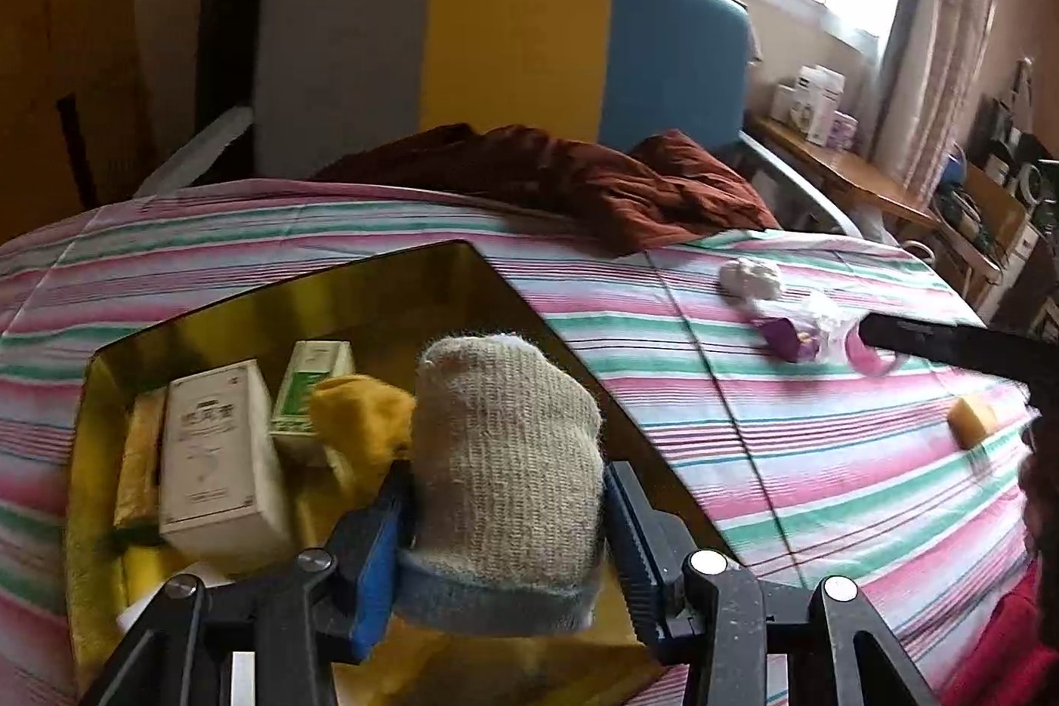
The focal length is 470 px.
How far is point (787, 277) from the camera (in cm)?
46.1
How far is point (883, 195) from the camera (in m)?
0.850
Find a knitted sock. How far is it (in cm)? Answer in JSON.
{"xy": [506, 470], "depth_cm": 10.2}
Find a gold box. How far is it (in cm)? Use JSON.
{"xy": [269, 304], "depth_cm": 27.2}
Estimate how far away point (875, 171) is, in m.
1.085
